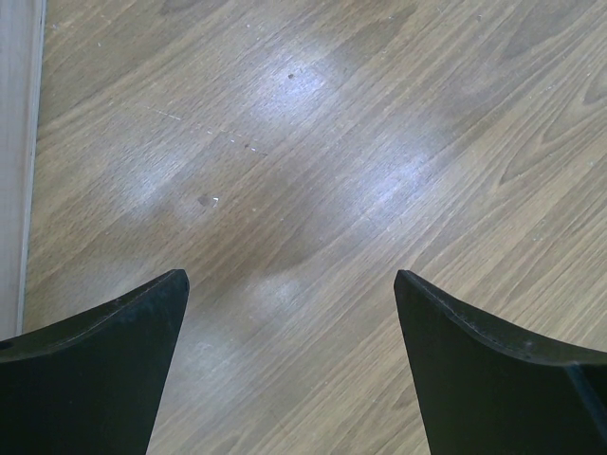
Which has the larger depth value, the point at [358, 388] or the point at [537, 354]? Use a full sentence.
In terms of distance to the camera, between the point at [358, 388] and the point at [537, 354] the larger belongs to the point at [358, 388].
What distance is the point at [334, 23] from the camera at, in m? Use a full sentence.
The point at [334, 23] is at a depth of 0.222 metres.
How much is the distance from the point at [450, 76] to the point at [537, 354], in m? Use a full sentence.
The actual distance between the point at [450, 76] and the point at [537, 354] is close to 0.223 metres.
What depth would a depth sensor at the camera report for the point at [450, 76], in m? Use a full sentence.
The z-distance from the camera to the point at [450, 76] is 0.244 metres.
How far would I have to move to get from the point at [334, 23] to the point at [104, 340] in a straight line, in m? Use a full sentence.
The point at [334, 23] and the point at [104, 340] sit about 0.212 metres from each other.
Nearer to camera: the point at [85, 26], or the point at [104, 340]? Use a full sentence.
Between the point at [85, 26] and the point at [104, 340], the one more in the foreground is the point at [104, 340].
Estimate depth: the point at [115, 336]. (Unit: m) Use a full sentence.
The scene depth at the point at [115, 336] is 0.095 metres.
